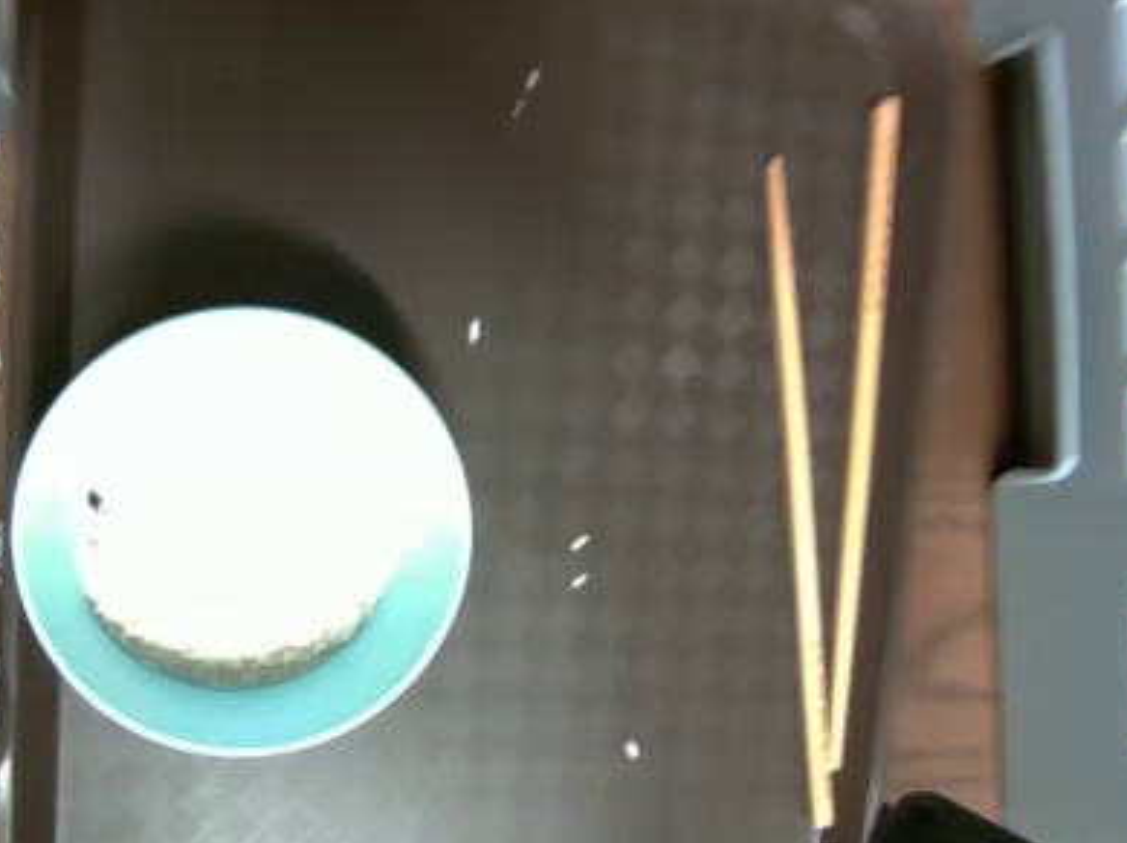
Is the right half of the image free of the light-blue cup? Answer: Yes.
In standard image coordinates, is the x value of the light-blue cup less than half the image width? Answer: Yes.
